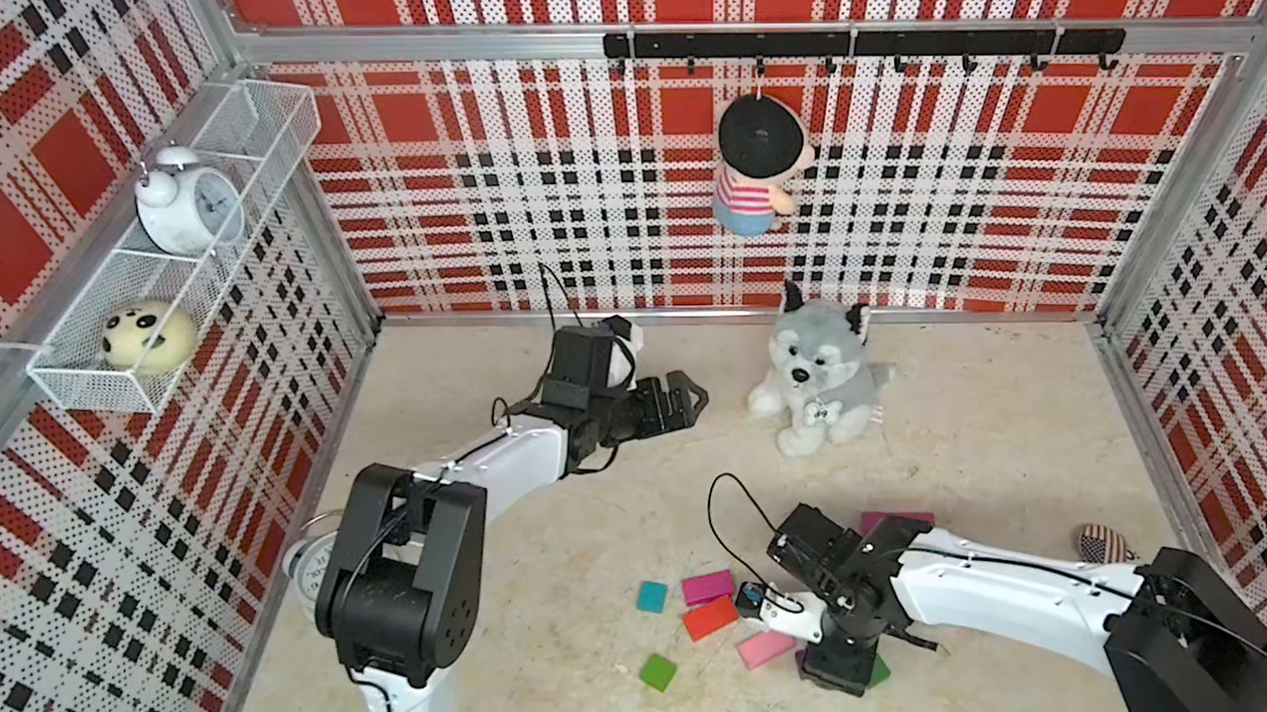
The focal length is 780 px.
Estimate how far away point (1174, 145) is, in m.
1.050
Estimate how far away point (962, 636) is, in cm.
91.4
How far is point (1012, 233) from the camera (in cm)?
117.9
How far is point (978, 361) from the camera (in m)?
1.186
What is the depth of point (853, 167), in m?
1.094
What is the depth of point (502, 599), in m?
0.944
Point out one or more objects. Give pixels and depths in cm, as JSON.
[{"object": "green cube", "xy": [661, 673], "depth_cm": 88.4}]
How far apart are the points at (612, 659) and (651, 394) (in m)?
0.305
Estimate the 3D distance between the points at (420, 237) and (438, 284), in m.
0.097
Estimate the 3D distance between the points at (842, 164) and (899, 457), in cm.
41.4
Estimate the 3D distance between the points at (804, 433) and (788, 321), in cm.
16.4
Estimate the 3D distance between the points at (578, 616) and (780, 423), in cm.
38.3
